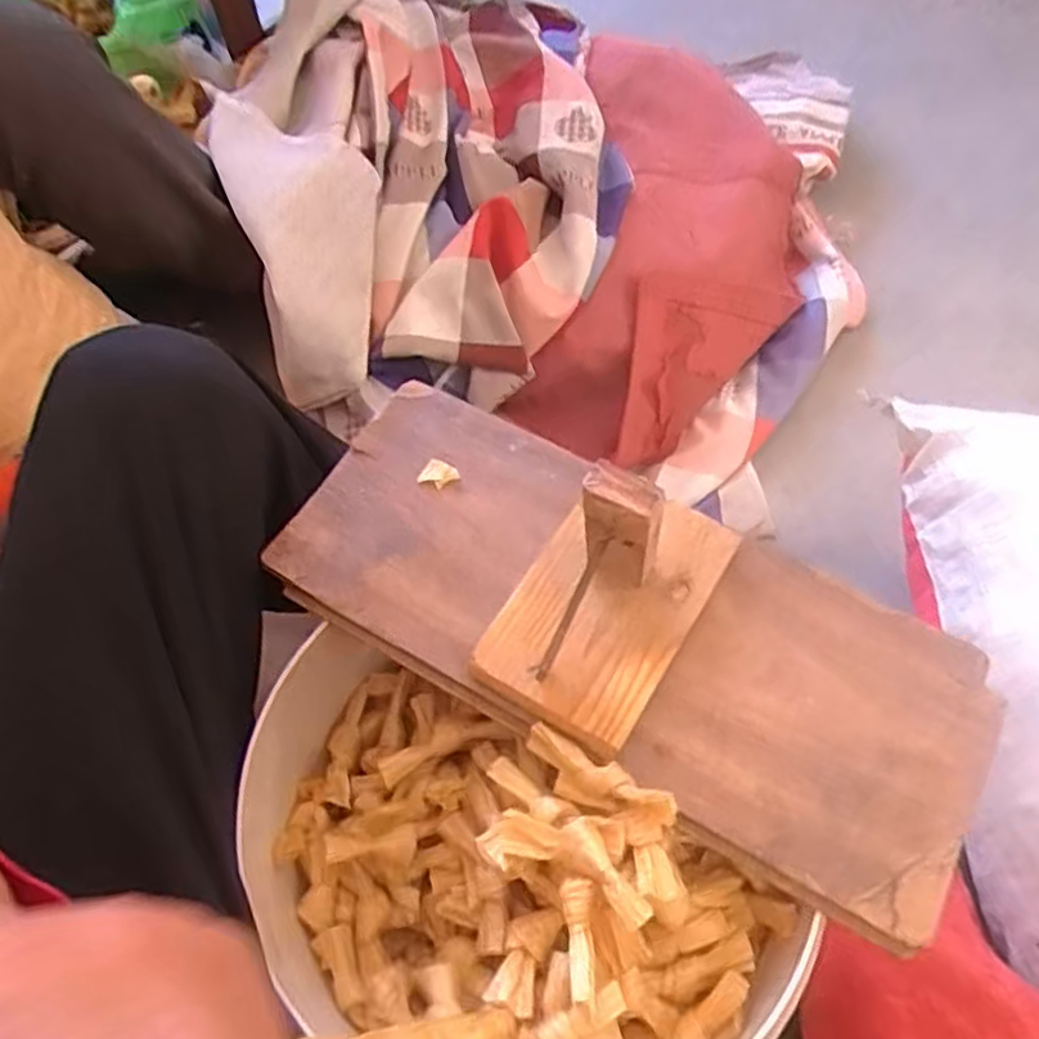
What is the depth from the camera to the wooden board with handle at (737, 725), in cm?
41.8
